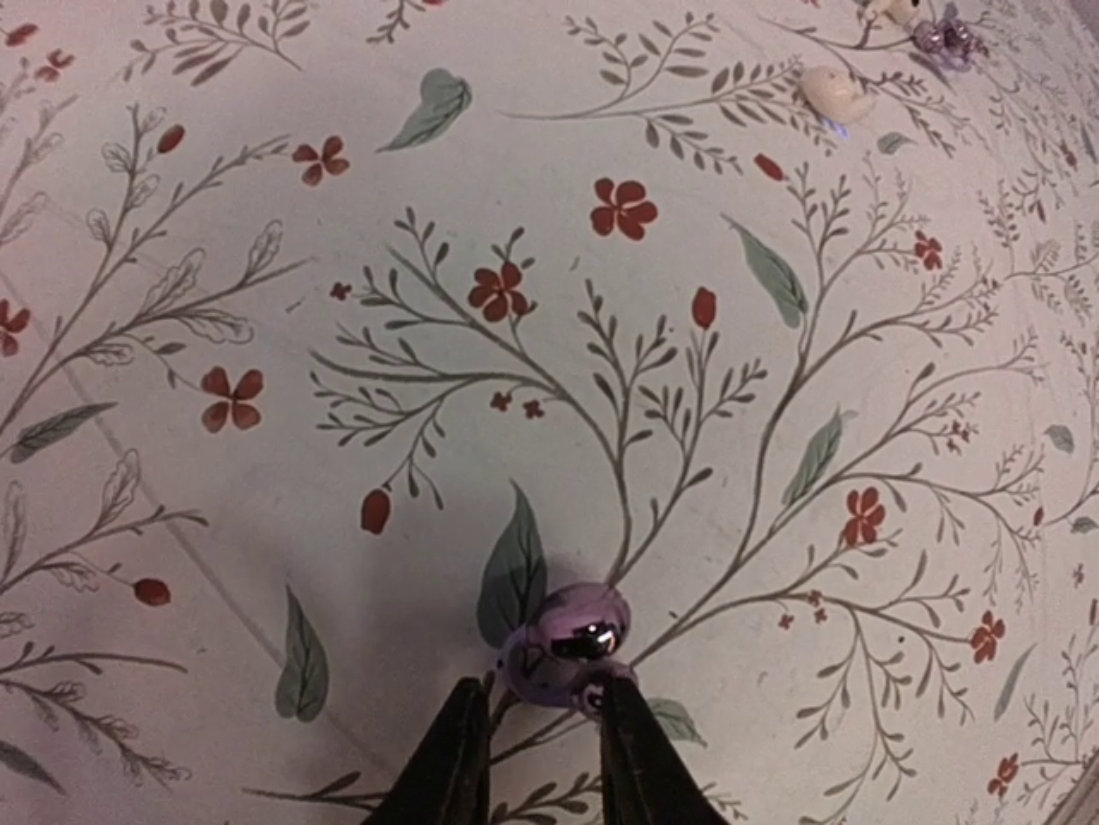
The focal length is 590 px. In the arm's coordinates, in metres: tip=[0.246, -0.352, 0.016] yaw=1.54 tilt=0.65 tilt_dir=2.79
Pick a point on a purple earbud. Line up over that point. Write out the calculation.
Purple earbud: pixel (555, 662)
Where the gripper would land: (537, 689)
Offset right in the image ≈ 0.003 m
Offset up in the image ≈ 0.006 m
Image right, in the arm's axes = (cos(yaw), sin(yaw)) = (cos(1.54), sin(1.54)) = (0.031, 1.000)
Image up, in the arm's axes = (-sin(yaw), cos(yaw)) = (-1.000, 0.031)
Move = offset right × image right + offset up × image up = 0.003 × (0.031, 1.000) + 0.006 × (-1.000, 0.031) = (-0.006, 0.003) m
Goal = tip + move = (0.246, -0.352) + (-0.006, 0.003) = (0.240, -0.349) m
Length of the move = √((-0.006)² + 0.003²) = 0.007 m
Lined up before the move (within 0.02 m)? 0.007 < 0.02, so yes
